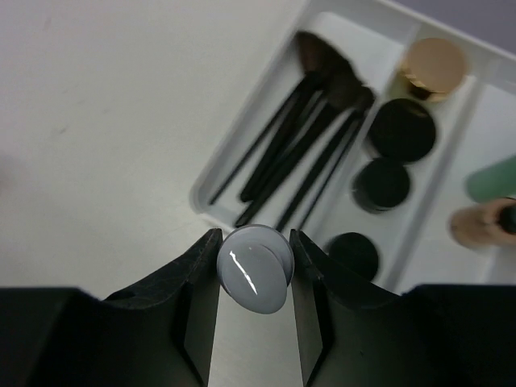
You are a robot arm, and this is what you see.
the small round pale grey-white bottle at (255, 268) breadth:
2.8cm
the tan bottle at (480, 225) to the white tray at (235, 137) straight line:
21.8cm
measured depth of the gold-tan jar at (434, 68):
28.0cm
